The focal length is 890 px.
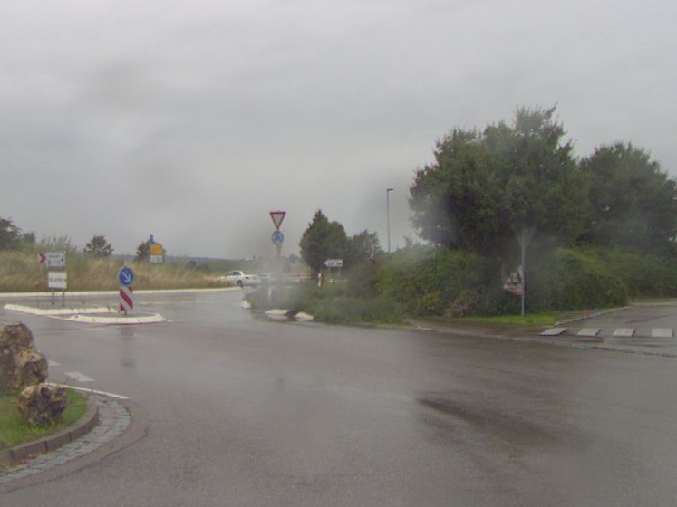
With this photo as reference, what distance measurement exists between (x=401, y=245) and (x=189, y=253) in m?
34.8

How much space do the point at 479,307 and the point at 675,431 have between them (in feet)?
71.9

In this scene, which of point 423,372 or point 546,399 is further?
point 423,372

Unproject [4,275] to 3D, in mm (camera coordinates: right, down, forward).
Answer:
(-16690, 1094, 42699)

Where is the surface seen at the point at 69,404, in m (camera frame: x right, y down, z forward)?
(-2.76, 1.52, 8.92)

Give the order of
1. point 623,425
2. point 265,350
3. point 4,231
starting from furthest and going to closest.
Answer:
point 4,231 → point 265,350 → point 623,425

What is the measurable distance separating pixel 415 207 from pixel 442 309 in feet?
19.6

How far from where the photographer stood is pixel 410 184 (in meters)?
36.9

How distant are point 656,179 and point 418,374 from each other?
38119mm

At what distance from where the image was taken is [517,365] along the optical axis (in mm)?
14550

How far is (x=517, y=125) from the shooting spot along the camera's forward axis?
31.4m

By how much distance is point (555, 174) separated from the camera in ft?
98.2

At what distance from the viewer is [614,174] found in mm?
48298

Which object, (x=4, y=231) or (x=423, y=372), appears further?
(x=4, y=231)

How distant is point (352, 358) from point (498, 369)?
260cm

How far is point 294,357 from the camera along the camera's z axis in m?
15.4

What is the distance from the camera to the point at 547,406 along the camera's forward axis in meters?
10.6

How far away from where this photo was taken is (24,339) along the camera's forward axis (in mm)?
11172

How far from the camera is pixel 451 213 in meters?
30.7

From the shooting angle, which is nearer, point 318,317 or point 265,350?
point 265,350

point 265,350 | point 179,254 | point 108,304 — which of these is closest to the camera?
point 265,350

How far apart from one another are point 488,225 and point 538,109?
4.17 meters

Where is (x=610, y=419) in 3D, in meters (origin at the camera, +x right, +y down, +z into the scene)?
(2.62, 1.60, 9.75)
